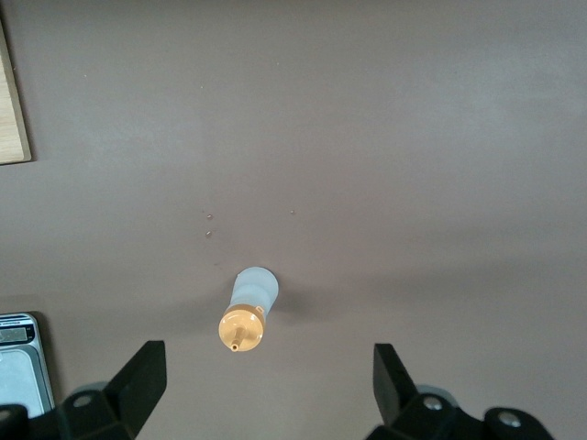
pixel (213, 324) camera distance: 23.1 in
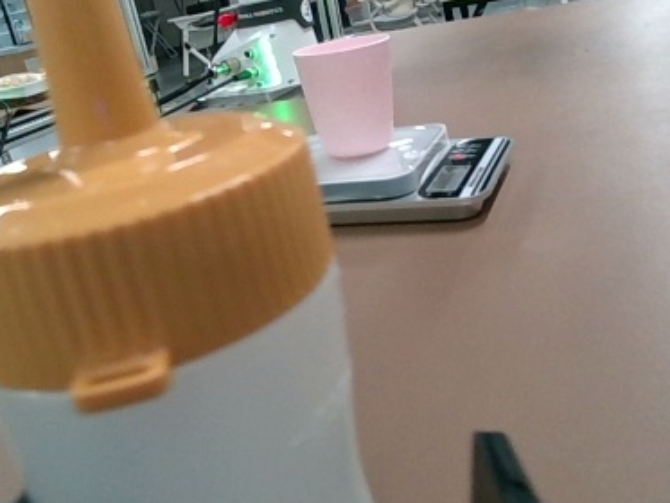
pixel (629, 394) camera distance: 10.9 in
